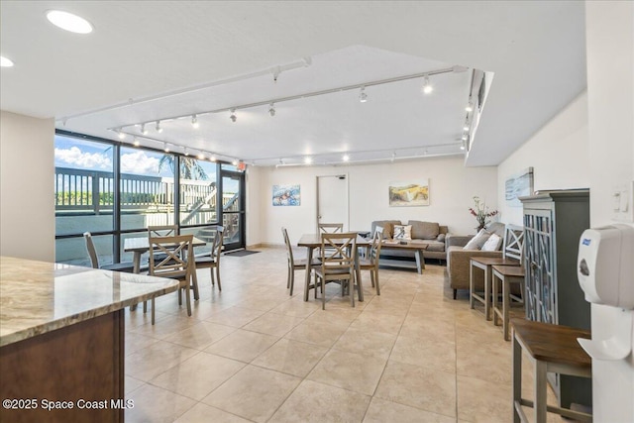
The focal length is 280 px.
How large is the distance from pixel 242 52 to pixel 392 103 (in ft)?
6.69

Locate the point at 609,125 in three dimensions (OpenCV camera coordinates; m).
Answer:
(1.00, -0.29, 0.95)

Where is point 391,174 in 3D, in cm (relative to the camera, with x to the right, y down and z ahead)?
(197, -97, 733)

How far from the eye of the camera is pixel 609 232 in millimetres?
817

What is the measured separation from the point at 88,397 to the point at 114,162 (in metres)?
5.12

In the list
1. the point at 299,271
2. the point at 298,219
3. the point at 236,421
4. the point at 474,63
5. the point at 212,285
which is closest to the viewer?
the point at 236,421

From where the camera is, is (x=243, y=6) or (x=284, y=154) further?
(x=284, y=154)

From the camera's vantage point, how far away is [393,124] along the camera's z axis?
405cm

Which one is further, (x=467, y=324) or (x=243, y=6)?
(x=467, y=324)

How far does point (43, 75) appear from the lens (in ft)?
6.59

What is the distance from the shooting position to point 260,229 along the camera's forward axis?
339 inches

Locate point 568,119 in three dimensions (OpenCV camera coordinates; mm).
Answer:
(2378, -872, 2635)

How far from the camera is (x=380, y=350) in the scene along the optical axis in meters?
2.38

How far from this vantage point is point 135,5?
4.35 ft

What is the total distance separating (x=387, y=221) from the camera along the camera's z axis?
6.95m

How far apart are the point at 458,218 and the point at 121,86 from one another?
6.77 metres

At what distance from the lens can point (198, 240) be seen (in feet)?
12.8

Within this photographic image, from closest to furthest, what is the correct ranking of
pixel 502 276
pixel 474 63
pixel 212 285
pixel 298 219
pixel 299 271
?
1. pixel 474 63
2. pixel 502 276
3. pixel 212 285
4. pixel 299 271
5. pixel 298 219

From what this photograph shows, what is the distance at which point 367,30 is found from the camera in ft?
4.90

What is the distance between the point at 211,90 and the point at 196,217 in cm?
441

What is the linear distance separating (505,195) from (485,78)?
147 inches

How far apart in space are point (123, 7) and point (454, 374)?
2979 millimetres

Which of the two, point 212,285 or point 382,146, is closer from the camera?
point 212,285
